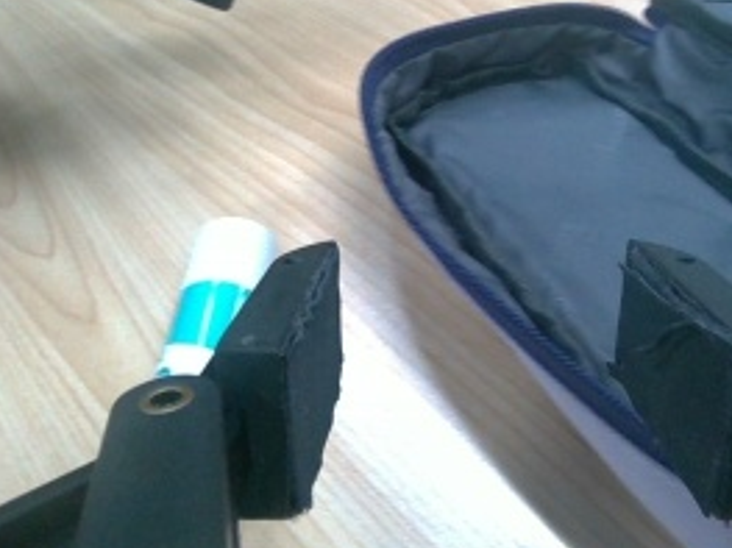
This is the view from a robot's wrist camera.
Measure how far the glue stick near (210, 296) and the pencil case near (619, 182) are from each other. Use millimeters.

143 millimetres.

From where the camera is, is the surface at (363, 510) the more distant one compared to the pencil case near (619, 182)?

No.

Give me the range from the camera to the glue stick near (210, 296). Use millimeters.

176 millimetres.

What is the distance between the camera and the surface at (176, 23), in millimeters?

334 millimetres.

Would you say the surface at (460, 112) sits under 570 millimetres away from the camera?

Yes.

